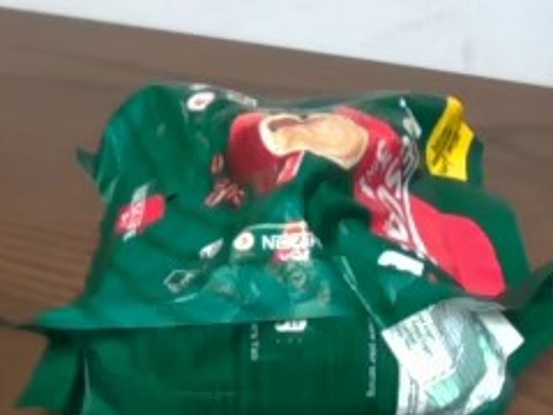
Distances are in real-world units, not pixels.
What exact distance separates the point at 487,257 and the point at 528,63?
0.298 metres

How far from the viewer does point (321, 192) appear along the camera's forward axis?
0.981 feet

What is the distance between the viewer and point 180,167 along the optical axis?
1.205 feet

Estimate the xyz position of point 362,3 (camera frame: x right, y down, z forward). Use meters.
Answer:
(0.072, -0.167, 0.617)

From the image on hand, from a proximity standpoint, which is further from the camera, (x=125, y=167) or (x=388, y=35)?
(x=388, y=35)

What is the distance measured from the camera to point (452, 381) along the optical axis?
0.289 m

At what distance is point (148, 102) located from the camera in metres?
0.410

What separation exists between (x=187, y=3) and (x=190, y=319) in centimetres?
45.8

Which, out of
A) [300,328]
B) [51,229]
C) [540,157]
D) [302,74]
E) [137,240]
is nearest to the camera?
[300,328]

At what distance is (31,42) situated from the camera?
2.179 ft

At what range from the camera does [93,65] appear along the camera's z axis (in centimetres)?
62.4

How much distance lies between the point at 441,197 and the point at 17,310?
0.221m

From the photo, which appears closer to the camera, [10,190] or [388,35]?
[10,190]

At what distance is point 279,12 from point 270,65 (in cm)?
5.2

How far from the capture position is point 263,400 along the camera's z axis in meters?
0.286

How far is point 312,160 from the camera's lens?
305mm

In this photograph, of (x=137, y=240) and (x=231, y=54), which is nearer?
(x=137, y=240)

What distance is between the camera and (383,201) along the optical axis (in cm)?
34.5

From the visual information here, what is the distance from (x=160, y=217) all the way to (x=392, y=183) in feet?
0.363

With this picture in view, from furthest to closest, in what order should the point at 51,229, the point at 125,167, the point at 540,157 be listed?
the point at 540,157, the point at 51,229, the point at 125,167

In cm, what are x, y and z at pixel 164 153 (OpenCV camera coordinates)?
(-5.5, -2.7, 38.2)

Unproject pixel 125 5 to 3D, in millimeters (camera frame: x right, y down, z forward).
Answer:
(-134, -181, 693)

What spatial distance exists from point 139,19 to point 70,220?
1.023 feet
